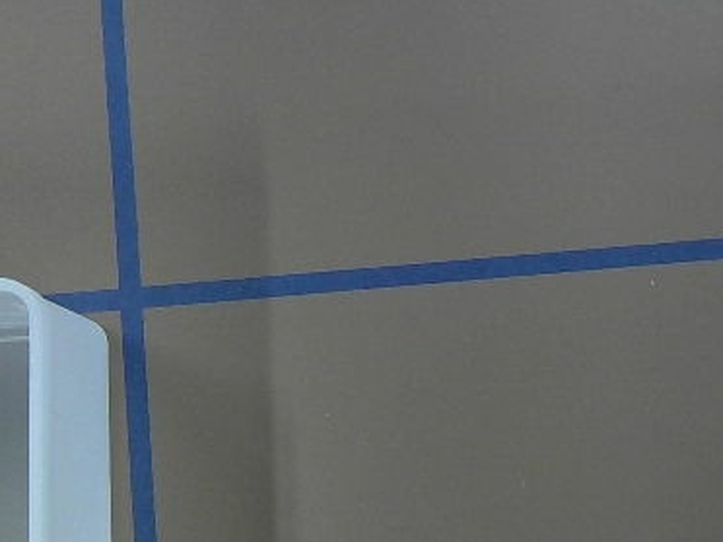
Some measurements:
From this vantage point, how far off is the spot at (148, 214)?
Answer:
42.8 centimetres
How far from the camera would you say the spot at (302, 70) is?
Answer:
43.2 centimetres
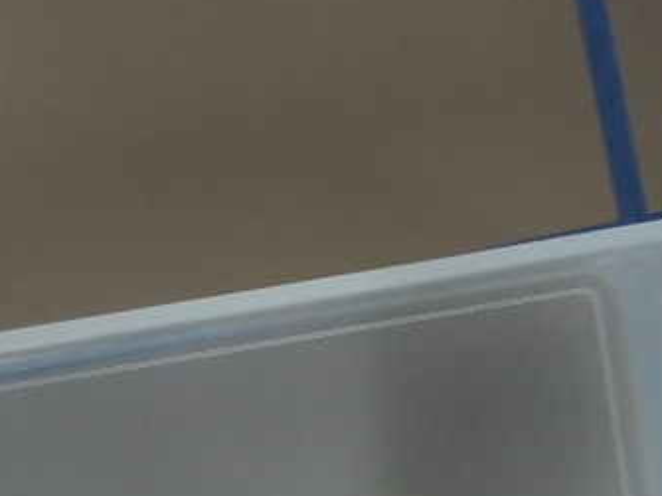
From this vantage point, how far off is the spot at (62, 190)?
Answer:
33.2 centimetres
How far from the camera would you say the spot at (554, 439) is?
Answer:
31.9 centimetres
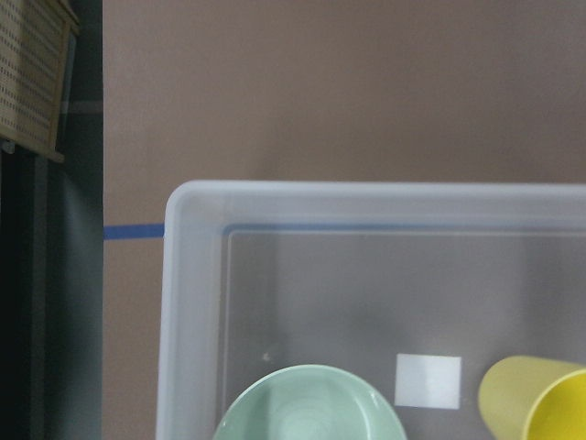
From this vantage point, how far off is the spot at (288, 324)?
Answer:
30.3 centimetres
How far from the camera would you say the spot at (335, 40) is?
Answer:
32.5 centimetres
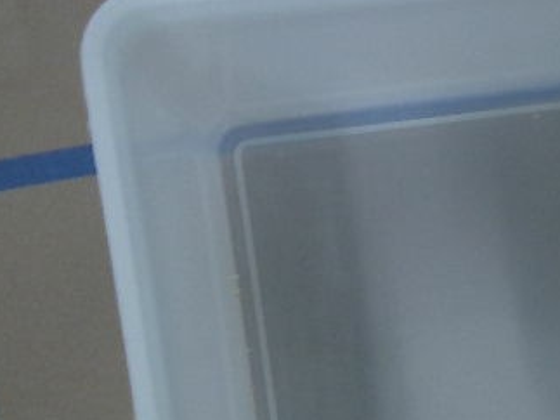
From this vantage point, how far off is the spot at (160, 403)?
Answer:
16.5 centimetres
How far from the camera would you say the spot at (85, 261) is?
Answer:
26.7 centimetres
